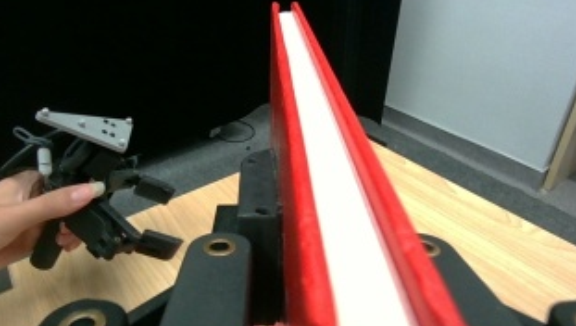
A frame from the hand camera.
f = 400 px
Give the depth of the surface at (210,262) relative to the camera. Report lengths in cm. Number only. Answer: 6.9
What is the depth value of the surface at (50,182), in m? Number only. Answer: 0.326
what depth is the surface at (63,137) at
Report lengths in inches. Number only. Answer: 13.5
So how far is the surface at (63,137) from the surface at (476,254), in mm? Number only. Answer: 429
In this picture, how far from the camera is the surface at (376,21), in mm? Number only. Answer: 1494
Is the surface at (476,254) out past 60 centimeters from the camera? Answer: No
